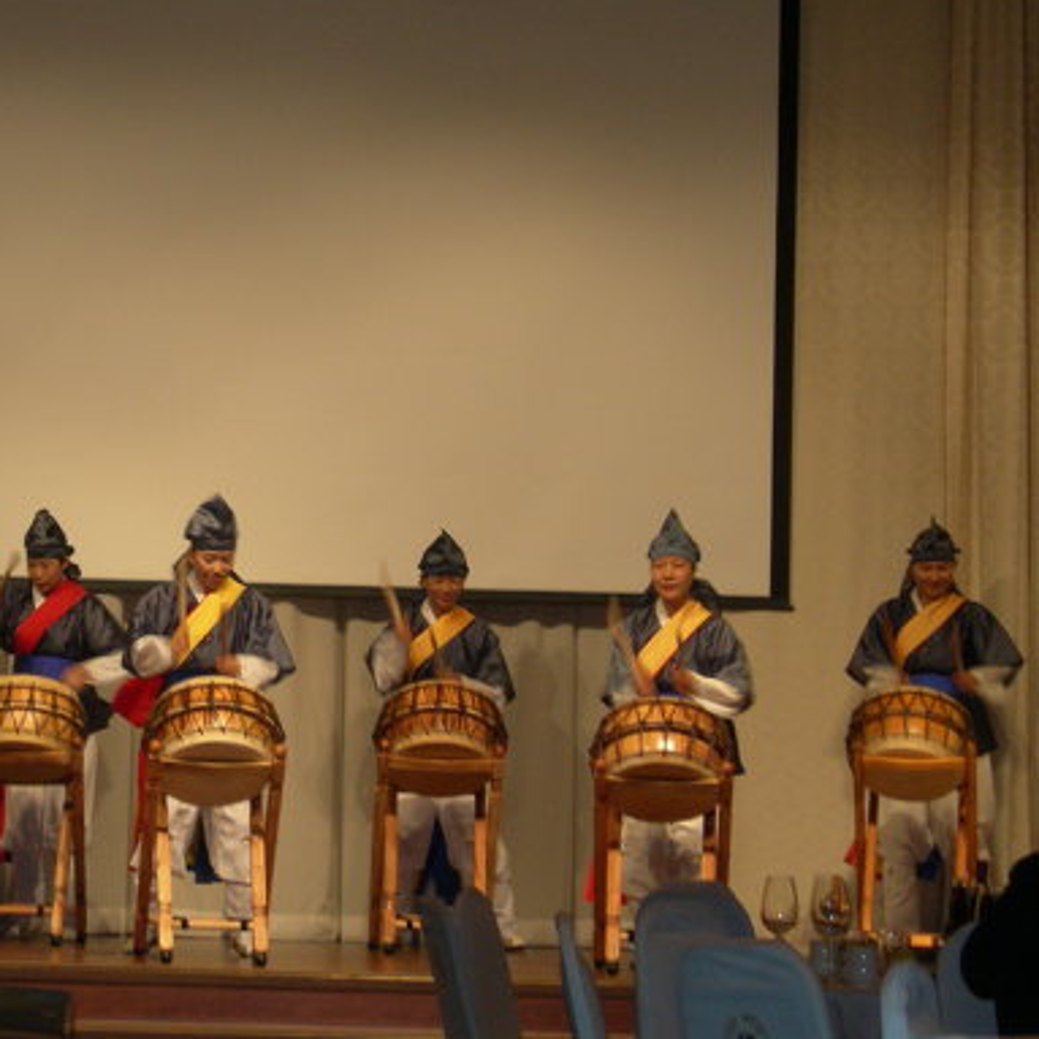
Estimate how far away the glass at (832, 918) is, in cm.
920.0
